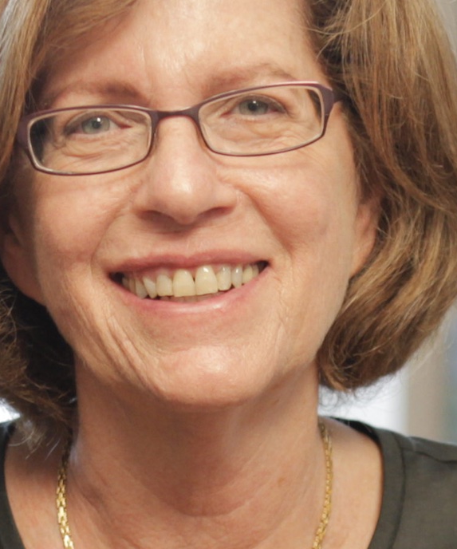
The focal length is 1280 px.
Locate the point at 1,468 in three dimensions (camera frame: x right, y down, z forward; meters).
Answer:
(-0.27, 0.23, 1.50)

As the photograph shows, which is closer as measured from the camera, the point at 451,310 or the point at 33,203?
the point at 33,203

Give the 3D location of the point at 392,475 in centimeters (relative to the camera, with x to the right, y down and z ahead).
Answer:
(19, 23, 150)

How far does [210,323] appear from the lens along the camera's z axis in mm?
1262

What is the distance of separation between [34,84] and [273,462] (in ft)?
1.57

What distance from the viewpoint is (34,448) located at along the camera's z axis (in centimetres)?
152

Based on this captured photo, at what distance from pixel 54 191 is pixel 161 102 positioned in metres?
0.15

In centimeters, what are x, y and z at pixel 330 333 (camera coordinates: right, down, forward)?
(12, 7, 154)

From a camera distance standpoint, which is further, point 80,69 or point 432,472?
point 432,472

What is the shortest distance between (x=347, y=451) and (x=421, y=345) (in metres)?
0.16

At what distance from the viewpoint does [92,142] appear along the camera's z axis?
1.28 metres

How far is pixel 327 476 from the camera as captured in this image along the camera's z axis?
1490 millimetres

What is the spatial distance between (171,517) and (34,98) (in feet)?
1.55

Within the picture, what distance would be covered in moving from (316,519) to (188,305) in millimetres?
340

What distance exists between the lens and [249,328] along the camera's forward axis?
1.27 m

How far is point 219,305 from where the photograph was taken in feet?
4.15

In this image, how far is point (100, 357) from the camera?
4.25 feet

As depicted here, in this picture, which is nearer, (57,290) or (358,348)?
(57,290)

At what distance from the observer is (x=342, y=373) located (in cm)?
157

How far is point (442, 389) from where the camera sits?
3.57m

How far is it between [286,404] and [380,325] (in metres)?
0.19
